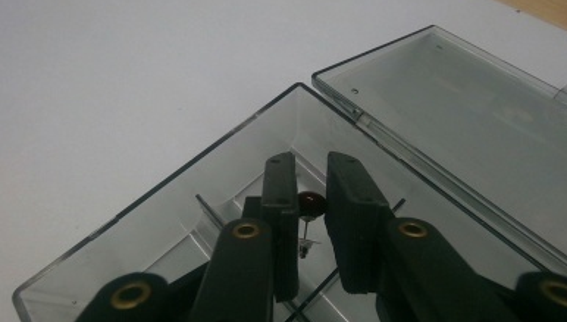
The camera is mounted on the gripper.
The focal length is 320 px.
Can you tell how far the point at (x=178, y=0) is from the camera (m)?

Roughly 0.243 metres.

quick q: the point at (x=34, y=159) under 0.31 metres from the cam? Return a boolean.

True

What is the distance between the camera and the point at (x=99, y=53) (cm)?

It's roughly 21.6 centimetres from the lens.

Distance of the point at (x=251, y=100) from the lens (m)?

It's about 0.191 metres away.

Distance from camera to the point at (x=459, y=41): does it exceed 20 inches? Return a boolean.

False

